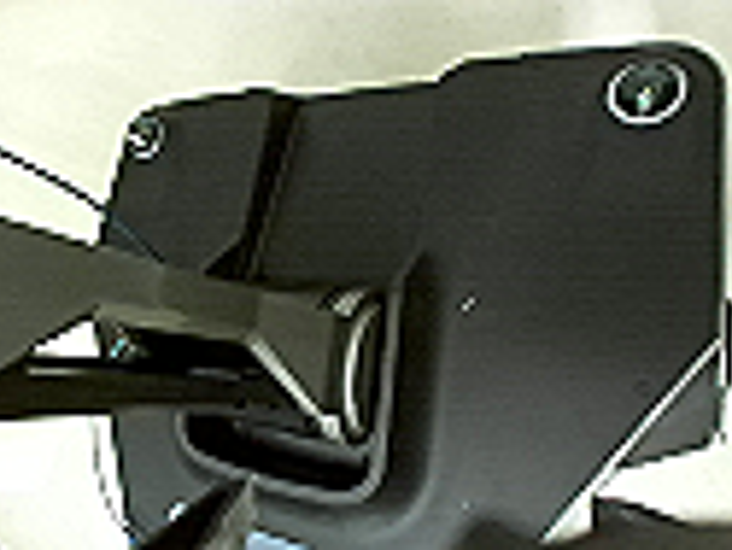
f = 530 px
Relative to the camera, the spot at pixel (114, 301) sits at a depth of 240 millimeters.
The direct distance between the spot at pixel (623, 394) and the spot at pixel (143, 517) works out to 483 millimeters.
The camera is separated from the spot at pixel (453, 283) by 442 millimeters.
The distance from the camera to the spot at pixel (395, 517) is 411 millimeters.
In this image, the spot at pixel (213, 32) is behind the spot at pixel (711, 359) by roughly 612 millimeters.
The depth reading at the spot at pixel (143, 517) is 551 millimeters.
